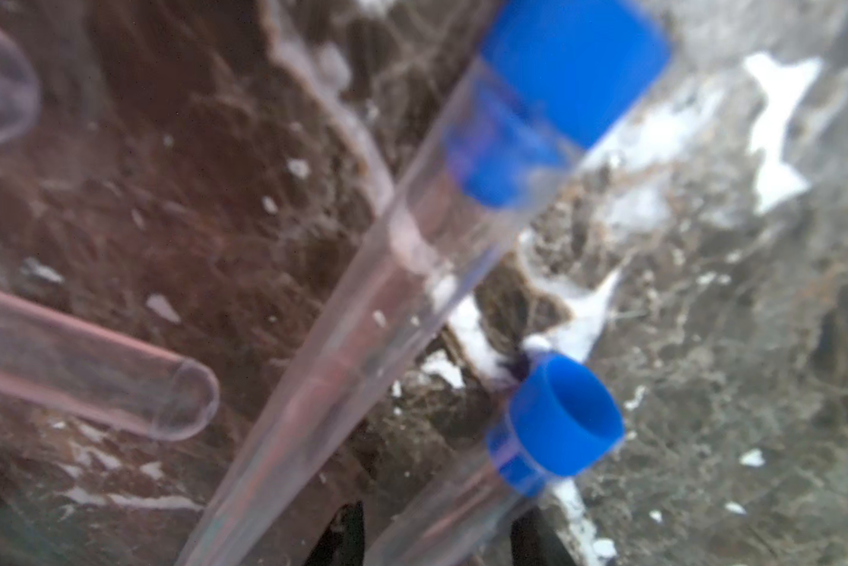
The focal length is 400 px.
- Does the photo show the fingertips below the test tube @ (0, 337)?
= yes
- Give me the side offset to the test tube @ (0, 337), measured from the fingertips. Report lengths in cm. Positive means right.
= -7.9
